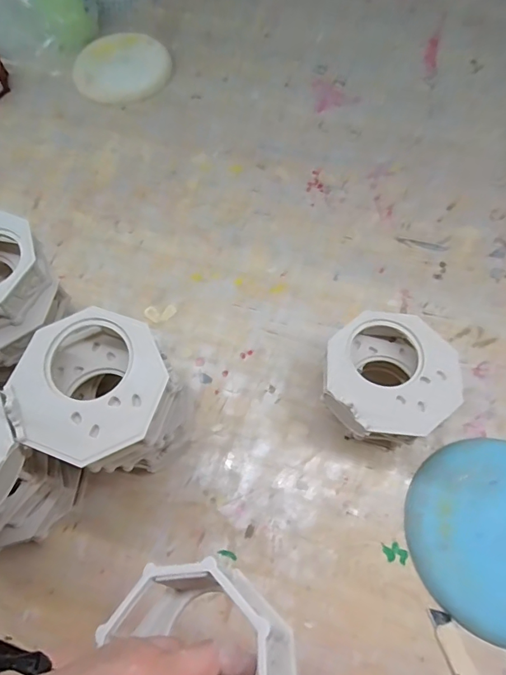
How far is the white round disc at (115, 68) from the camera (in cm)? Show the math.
Opposite edges: (72, 70), (172, 69)
Real size ~ 16.5 cm
Size in the image = sqrt((172 - 72)**2 + (70 - 69)**2) = 100 px
Focal length ~ 450 px
Distance from the camera = focal length * real size / size in the image = 450 * 16.5 / 100 = 74.2 cm
